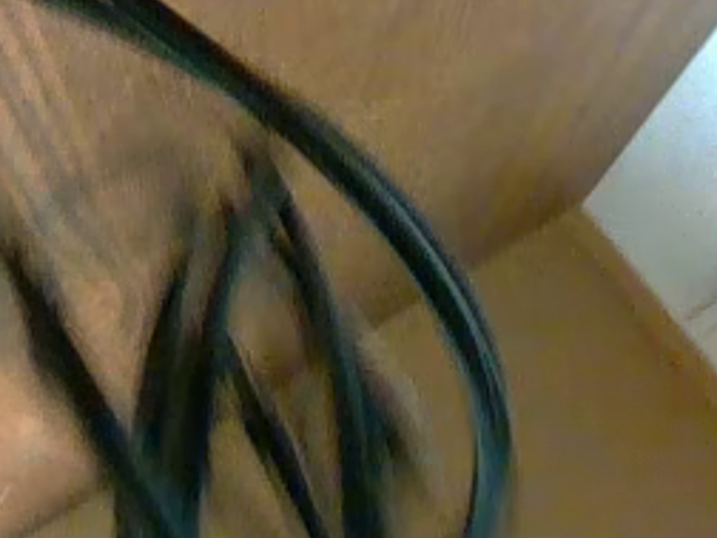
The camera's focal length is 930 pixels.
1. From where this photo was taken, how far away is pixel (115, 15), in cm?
25.5
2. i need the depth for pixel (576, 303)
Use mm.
916
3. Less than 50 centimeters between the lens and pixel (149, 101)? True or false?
True
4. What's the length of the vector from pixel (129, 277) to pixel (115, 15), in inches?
7.5
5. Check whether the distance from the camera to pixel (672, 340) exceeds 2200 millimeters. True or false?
False
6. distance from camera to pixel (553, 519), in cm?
85.2
